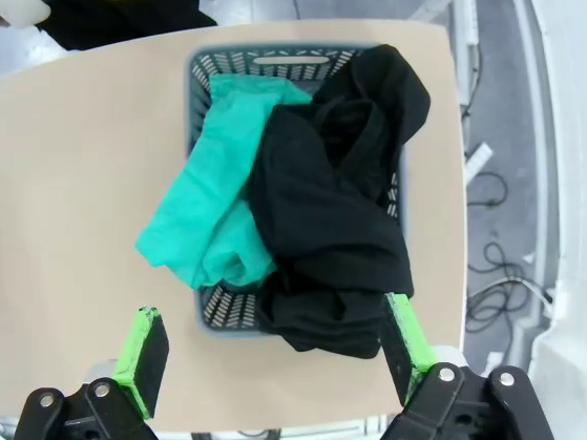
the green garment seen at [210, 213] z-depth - 31.3 centimeters
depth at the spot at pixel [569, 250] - 136.8 centimeters
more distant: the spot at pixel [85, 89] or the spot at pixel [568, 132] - the spot at pixel [568, 132]
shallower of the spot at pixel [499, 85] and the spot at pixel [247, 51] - the spot at pixel [247, 51]
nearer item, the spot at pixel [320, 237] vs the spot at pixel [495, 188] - the spot at pixel [320, 237]
